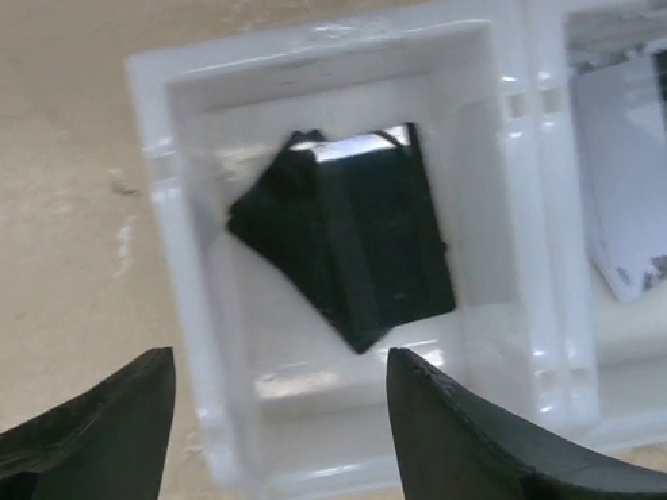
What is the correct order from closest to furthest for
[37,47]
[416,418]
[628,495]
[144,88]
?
[628,495] → [416,418] → [144,88] → [37,47]

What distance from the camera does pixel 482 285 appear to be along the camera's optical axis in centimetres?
23.2

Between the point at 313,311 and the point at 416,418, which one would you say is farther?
the point at 313,311

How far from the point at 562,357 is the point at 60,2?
0.783 feet

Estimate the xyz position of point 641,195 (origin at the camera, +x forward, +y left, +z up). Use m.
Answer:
(0.259, -0.130, 0.023)

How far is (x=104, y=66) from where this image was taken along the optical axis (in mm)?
245

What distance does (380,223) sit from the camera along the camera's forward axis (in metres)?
0.259

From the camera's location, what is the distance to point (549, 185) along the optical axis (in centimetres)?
18.6

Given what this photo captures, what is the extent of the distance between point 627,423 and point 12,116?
0.928ft

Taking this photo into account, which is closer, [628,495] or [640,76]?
[628,495]

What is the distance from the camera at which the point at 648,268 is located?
0.265 metres

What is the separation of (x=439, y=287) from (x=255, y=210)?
0.088 metres

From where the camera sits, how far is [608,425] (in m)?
0.236

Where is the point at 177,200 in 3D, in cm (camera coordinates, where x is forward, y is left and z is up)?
(17.9, 4.8, 1.5)

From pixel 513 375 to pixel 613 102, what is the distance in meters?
0.125

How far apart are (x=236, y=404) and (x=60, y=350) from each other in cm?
10.5

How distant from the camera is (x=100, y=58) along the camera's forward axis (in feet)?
0.801

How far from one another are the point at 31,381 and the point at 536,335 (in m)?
0.218

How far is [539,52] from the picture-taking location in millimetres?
181

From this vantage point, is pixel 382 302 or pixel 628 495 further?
pixel 382 302

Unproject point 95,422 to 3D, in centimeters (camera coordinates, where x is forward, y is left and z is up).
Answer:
(8.7, 3.7, -2.6)

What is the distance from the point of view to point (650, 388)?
25.4 cm

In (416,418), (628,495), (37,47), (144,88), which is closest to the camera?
(628,495)
